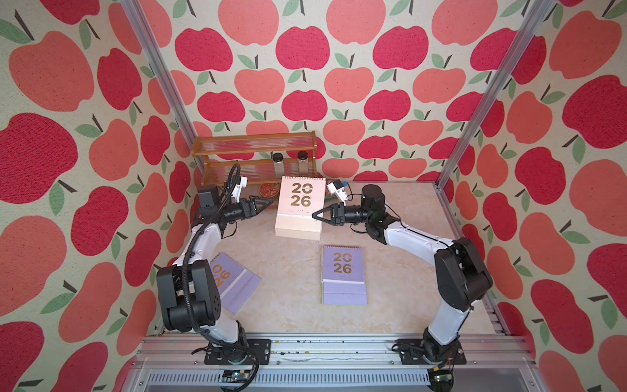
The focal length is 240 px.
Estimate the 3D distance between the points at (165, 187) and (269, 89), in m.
0.540
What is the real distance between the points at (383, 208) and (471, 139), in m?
0.640
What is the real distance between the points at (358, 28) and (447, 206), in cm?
87.7
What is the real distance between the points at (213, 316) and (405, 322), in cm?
64.3
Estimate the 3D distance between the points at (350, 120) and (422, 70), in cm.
30.9
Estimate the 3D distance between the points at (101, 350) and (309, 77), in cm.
105.9
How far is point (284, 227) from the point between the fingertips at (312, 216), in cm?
9.7
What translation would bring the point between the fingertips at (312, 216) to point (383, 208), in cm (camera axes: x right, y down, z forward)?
21.1, -2.6, -6.1
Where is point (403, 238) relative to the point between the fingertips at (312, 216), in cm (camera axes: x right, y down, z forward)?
23.3, 4.9, -15.9
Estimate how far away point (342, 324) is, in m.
0.807
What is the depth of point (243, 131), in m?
1.043
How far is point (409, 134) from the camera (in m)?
1.062
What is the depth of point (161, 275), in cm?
45.1
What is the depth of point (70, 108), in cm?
53.3
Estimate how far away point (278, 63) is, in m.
0.850
